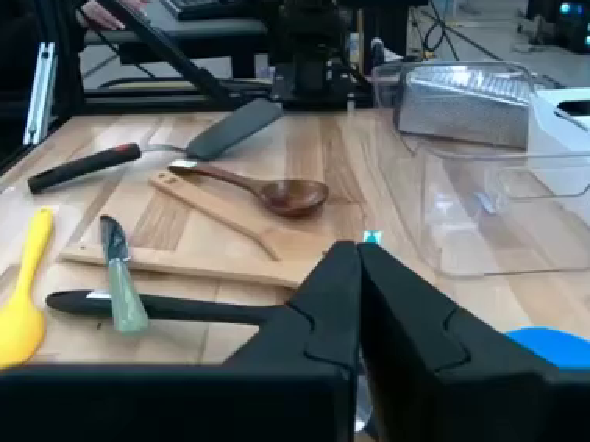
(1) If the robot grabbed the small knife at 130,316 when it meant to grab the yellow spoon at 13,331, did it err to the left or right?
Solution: right
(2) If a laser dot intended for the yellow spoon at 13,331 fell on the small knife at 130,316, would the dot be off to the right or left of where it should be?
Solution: right
